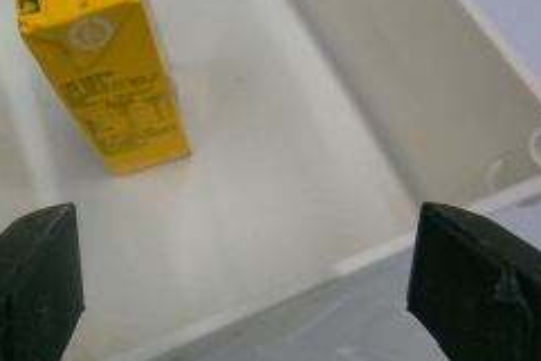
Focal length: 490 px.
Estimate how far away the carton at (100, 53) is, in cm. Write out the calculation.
Actual size ~ 4.0 cm
Endpoints: (44, 71), (153, 37)
Size in pixels = sqrt((153 - 44)**2 + (71 - 37)**2) = 114 px
Distance from the camera = focal length * actual size / size in pixels = 490 * 4.0 / 114 = 17.2 cm
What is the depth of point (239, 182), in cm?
23.8
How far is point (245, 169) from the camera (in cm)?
24.0
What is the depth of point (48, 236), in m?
0.09
